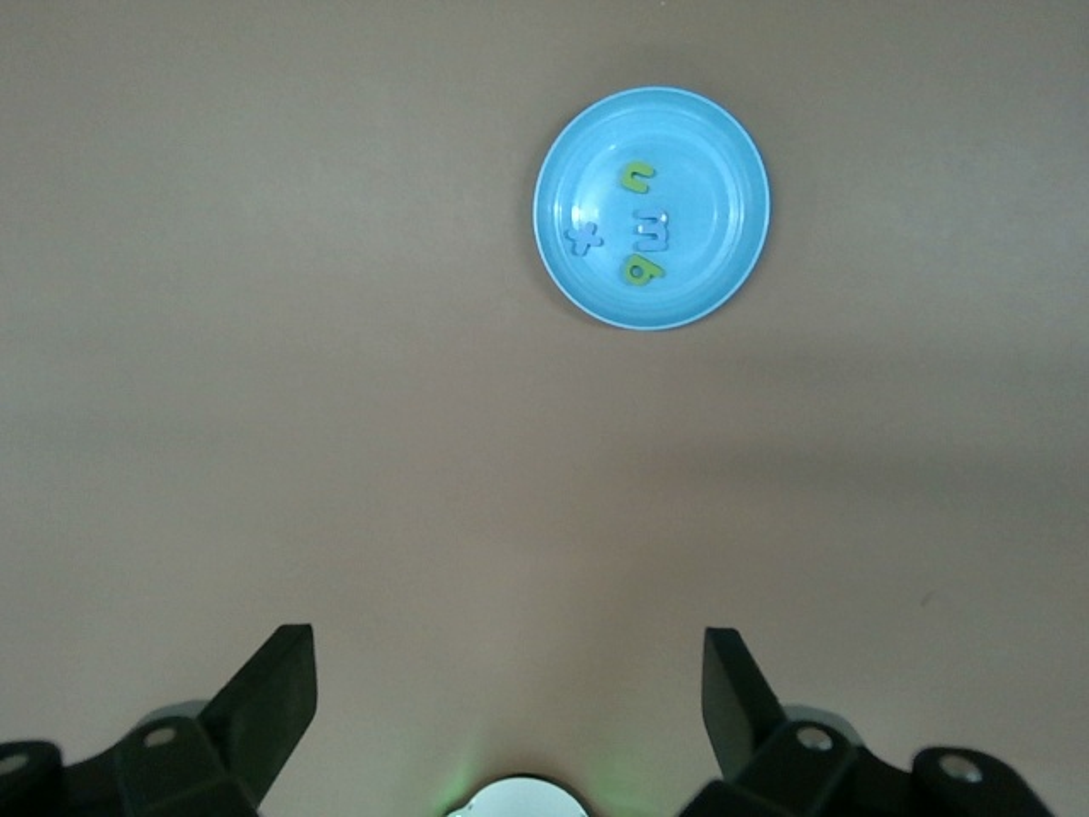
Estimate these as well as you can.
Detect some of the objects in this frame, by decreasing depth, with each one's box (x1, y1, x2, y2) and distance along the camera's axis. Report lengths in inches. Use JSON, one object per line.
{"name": "green letter", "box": [624, 254, 665, 286], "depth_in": 23.3}
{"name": "blue plate", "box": [534, 87, 771, 330], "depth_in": 22.8}
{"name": "green letter", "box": [619, 160, 655, 194], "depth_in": 22.5}

